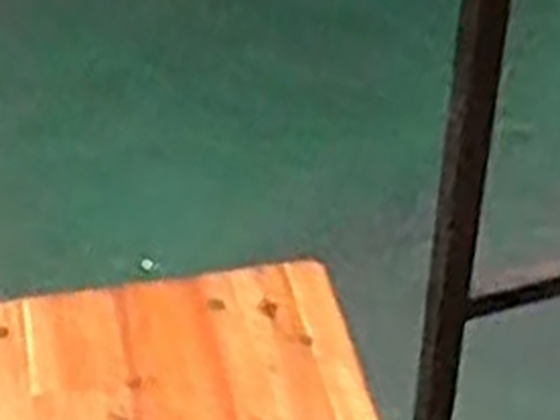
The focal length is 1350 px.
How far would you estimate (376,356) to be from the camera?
1.874 metres

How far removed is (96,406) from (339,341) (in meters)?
0.158

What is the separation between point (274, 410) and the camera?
799 mm

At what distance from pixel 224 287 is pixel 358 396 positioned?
4.83 inches

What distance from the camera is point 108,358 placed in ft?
2.707

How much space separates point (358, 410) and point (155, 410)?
0.389ft

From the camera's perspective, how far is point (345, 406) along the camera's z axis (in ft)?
2.628

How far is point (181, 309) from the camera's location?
853 mm

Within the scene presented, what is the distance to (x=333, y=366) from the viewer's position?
832mm

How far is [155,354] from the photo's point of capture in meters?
0.826

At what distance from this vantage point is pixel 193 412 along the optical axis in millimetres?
792

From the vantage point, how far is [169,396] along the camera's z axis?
802 millimetres

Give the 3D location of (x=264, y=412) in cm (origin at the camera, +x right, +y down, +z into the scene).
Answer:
(-0.9, 12.0, 79.7)

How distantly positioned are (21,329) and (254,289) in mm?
152

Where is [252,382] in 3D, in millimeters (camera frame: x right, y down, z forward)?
(-17, 104, 818)

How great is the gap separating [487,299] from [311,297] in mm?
569

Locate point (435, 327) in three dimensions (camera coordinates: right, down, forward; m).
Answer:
(0.140, 0.107, 1.246)
